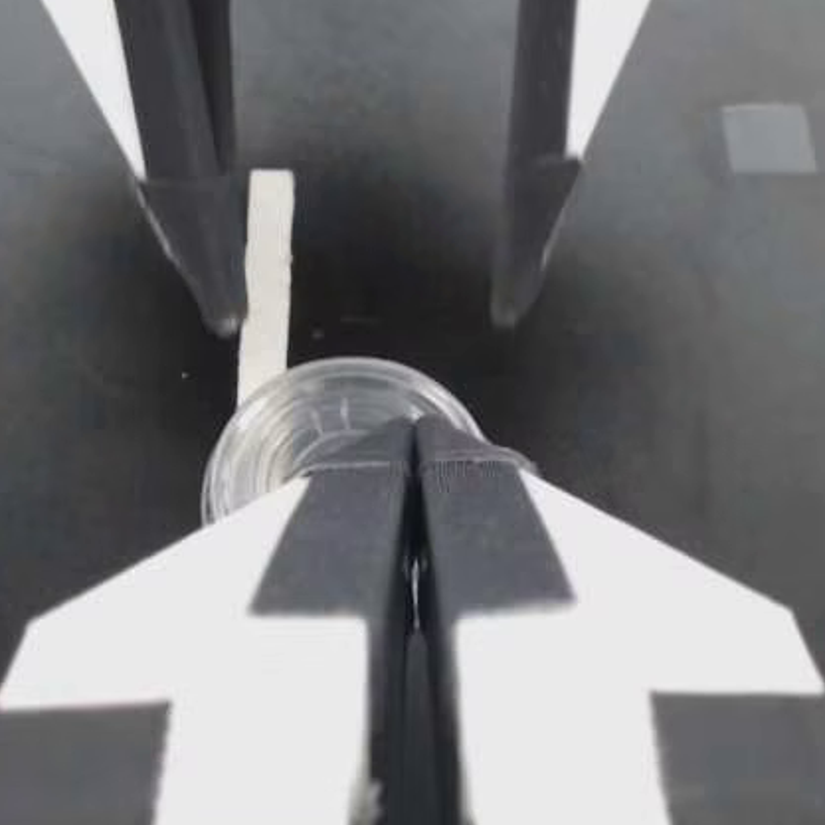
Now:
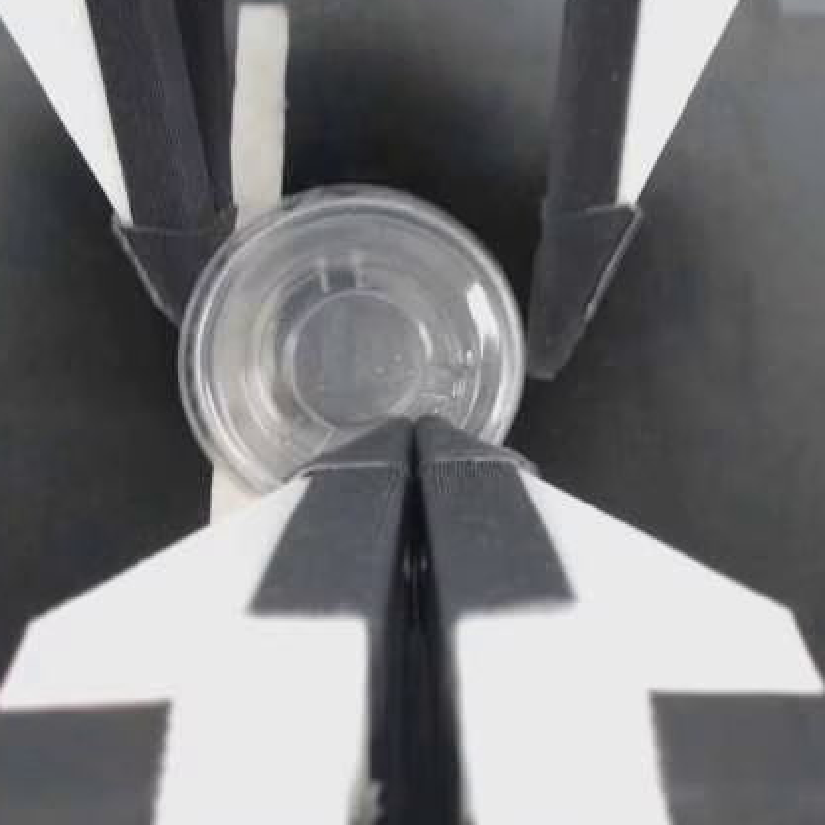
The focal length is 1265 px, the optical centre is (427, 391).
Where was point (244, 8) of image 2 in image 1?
[255, 173]
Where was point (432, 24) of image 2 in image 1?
[421, 184]
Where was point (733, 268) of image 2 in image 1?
[689, 400]
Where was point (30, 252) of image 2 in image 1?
[64, 391]
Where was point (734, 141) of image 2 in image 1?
[690, 286]
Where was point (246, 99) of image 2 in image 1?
[256, 253]
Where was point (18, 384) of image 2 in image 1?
[53, 510]
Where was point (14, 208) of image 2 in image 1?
[51, 352]
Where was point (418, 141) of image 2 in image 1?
[409, 289]
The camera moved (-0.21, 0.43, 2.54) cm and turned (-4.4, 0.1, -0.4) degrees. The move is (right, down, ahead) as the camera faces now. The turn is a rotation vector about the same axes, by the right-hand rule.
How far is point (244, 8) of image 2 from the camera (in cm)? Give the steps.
Same point in image 1: (255, 173)
Lens distortion: small
With the camera's turn undone = (255, 173) rotated by (4.4, -0.1, 0.4) degrees = (252, 70)
Parallax in y = 70 - 8 = 62 px
Pixels from centre = 70 - 391 = -321 px
Depth = (focal length * move down - pixels from centre * move ahead) / parallax = (1265 * 0.43 - (-321) * 2.54) / 62 = (543.95 - (-815.34)) / 62 = 1359.29 / 62 = 21.9 cm
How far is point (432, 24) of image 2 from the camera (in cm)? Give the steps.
Same point in image 1: (421, 184)
Lens distortion: small
With the camera's turn undone = (421, 184) rotated by (4.4, -0.1, 0.4) degrees = (420, 83)
Parallax in y = 83 - 24 = 59 px
Pixels from centre = 83 - 391 = -308 px
Depth = (focal length * move down - pixels from centre * move ahead) / parallax = (1265 * 0.43 - (-308) * 2.54) / 59 = (543.95 - (-782.32)) / 59 = 1326.27 / 59 = 22.5 cm
